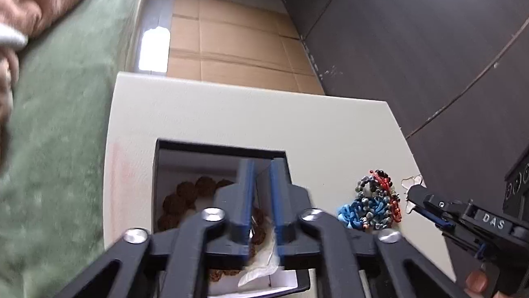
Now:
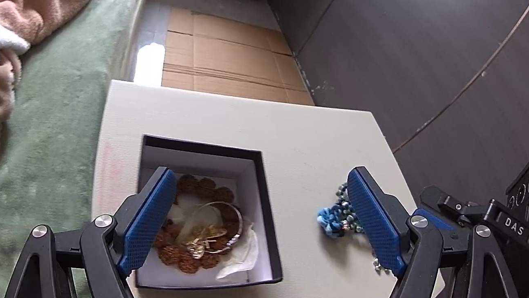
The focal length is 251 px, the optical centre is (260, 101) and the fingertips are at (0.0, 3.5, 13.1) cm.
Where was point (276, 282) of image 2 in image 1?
[303, 291]
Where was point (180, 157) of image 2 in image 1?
[198, 160]
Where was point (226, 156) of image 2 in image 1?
[247, 157]
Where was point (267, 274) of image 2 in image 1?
[292, 280]
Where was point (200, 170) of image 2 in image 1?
[218, 171]
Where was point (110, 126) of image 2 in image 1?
[118, 125]
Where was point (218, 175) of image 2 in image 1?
[237, 175]
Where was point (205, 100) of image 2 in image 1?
[218, 93]
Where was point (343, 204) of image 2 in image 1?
[362, 200]
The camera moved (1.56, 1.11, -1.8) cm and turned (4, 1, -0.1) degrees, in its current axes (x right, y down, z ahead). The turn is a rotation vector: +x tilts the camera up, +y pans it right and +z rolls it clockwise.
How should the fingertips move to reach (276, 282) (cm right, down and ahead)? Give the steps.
Match in image 1: (303, 291)
Lens distortion: too large to triangulate
Depth ≈ 14.7 cm
Right of the camera ≈ 1.2 cm
Down from the camera ≈ 13.1 cm
Offset = (right, down, depth) − fingertips = (1.2, 13.1, 14.7) − (0.0, 3.5, 13.1) = (1.2, 9.6, 1.6) cm
Would closing now pinch that exact spot? no
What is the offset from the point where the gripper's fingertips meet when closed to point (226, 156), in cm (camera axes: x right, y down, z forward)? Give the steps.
Match in image 1: (247, 157)
Lens distortion: small
Without the rotation = (247, 157) rotated by (-4, -1, 0.1) degrees = (242, 176)
Shift in y = 176 − 156 = 20 px
Pixels from centre = 176 − 101 = 75 px
Depth = (focal length × move down − pixels from centre × move ahead) / shift = (251 × 1.11 − 75 × (-1.8)) / 20 = (278.61 − (-135)) / 20 = 413.61 / 20 = 20.7 cm
Right of the camera = (x − centre x) × depth / focal length = (226 − 260) × 20.7 / 251 = -2.8 cm
Down from the camera = (y − centre y) × depth / focal length = (156 − 101) × 20.7 / 251 = 4.5 cm
Offset = (right, down, depth) − fingertips = (-2.8, 4.5, 20.7) − (0.0, 3.5, 13.1) = (-2.8, 1.0, 7.6) cm
Would closing now pinch that exact spot? no
